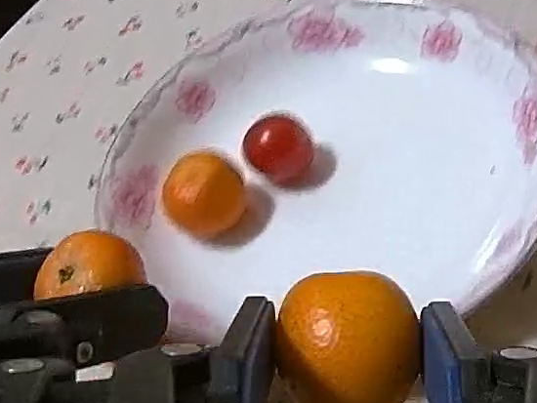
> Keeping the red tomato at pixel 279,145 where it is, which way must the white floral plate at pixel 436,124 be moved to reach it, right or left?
Left
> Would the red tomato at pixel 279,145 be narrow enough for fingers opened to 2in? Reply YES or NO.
YES
